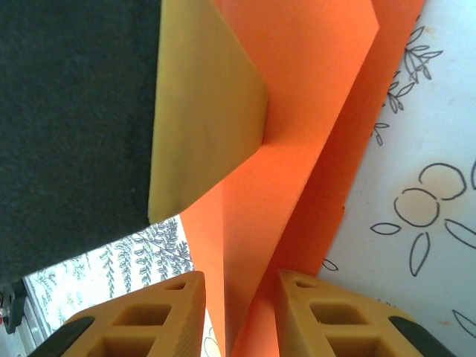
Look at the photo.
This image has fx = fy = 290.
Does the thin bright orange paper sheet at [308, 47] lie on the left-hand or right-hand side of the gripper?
right

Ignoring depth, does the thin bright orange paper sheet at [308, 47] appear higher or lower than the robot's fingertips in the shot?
higher

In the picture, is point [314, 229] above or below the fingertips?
above

